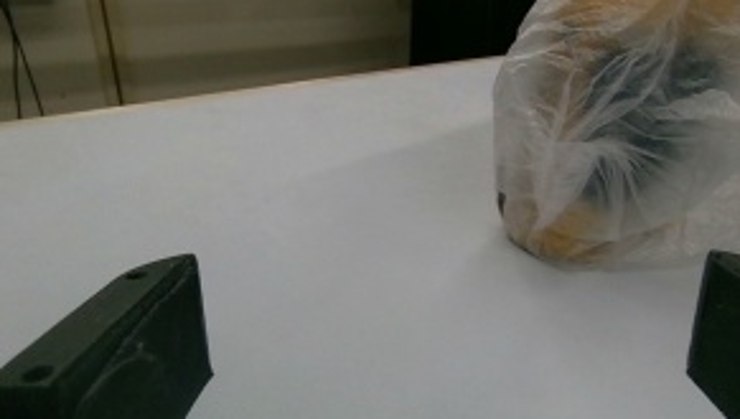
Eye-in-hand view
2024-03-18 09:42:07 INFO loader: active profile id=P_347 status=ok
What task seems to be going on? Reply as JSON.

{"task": "possibly approaching a plastic-wrapped item on a table", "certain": false}

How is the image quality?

Dim, soft and slightly blurry.

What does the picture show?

Two dark gripper fingers are over a white tabletop, with a translucent plastic bag holding something orange and dark on the right.

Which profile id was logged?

The logged profile id is P_347.

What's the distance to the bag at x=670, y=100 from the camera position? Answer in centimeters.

24 centimeters

